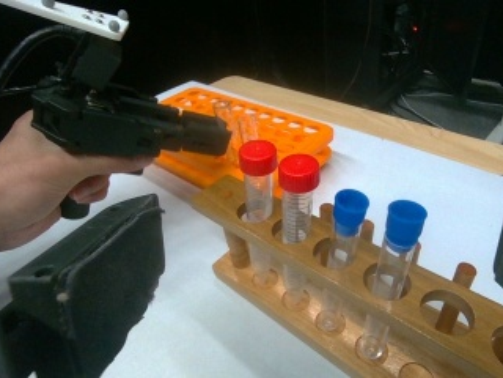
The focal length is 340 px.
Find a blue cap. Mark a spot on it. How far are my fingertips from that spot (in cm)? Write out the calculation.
Where the fingertips would meet: pixel (320, 208), depth ~ 11.2 cm
Blue cap: pixel (351, 207), depth ~ 15.8 cm
Forward = object depth - fingertip depth = 15.8 - 11.2 = 4.6 cm
Right of the fingertips ~ 1.8 cm
Down from the fingertips ~ 0.2 cm
Distance = sqrt(forward**2 + right**2 + down**2) = sqrt(4.6**2 + 1.8**2 + 0.2**2) = 4.9 cm
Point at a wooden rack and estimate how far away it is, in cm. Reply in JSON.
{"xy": [456, 348], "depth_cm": 13.9}
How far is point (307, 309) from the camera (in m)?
0.236
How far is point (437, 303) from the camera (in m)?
0.249
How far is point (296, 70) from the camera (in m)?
1.716
